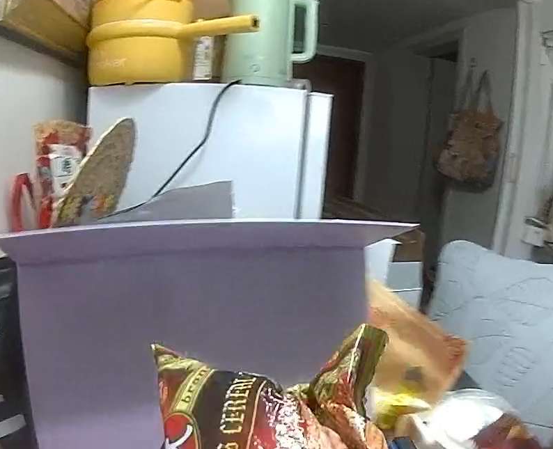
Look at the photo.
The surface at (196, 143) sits 86.5 cm from the camera.
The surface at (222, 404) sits 8.8 cm from the camera.
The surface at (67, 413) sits 20.1 cm from the camera.
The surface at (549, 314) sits 57.0 cm from the camera.
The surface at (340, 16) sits 271.5 cm from the camera.
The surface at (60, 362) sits 20.6 cm from the camera.
